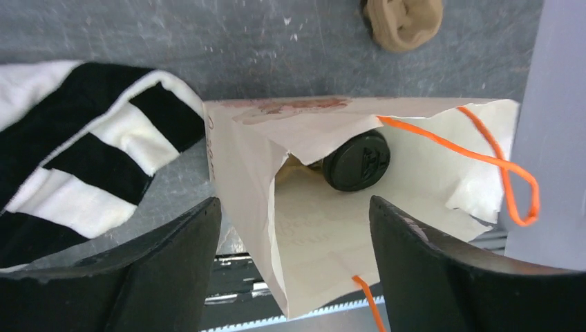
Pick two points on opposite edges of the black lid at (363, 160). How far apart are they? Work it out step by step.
Physical span: about 8.4 cm
Edge pixels: (326, 179), (388, 148)
Span in the image = sqrt((388 - 326)^2 + (179 - 148)^2) = 69 px
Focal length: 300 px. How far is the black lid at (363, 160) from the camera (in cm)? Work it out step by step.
Depth = focal length * physical span / span in the image = 300 * 8.4 / 69 = 36.5 cm
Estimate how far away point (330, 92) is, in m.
0.476
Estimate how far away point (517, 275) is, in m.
0.052
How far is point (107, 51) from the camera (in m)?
0.347
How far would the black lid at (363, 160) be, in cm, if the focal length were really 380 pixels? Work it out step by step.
Depth = focal length * physical span / span in the image = 380 * 8.4 / 69 = 46.3 cm
